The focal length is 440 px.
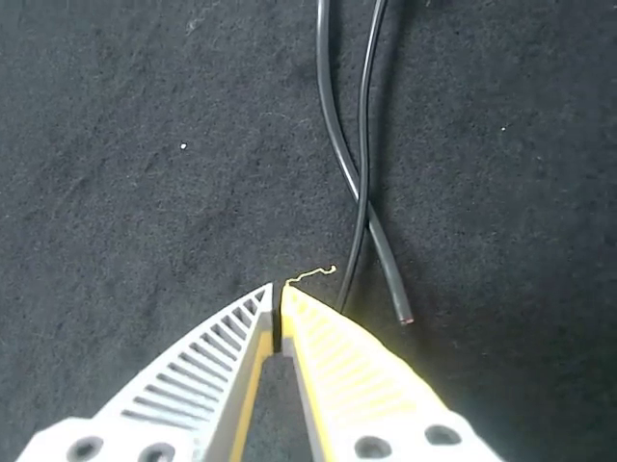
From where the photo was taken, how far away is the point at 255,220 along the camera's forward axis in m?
0.17

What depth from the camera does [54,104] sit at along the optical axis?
198 mm

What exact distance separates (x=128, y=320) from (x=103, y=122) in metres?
0.09

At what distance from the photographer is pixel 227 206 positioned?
6.72 inches

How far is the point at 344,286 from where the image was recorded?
0.479ft

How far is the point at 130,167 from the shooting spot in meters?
0.18

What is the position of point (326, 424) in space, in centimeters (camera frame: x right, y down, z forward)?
(0.5, 3.7, 8.1)

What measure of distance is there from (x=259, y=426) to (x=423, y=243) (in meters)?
0.09

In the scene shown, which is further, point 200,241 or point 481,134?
point 200,241

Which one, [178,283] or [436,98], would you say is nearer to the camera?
[436,98]

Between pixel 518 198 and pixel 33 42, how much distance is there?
0.718 feet

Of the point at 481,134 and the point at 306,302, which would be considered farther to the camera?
the point at 481,134

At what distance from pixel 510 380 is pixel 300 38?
5.54 inches

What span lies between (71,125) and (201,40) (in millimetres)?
70

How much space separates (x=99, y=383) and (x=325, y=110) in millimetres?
140

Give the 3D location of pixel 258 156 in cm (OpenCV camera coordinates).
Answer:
(-1.5, -2.7, 16.9)

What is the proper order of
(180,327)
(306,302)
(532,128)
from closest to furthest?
(306,302) → (532,128) → (180,327)

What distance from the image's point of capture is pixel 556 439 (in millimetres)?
131

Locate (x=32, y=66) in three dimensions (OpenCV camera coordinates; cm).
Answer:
(-12.3, -7.4, 20.4)

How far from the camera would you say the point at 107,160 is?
188mm

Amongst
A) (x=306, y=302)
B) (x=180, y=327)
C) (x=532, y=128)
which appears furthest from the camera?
(x=180, y=327)

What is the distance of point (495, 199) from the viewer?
143 millimetres

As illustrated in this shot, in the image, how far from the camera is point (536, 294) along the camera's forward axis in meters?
0.14
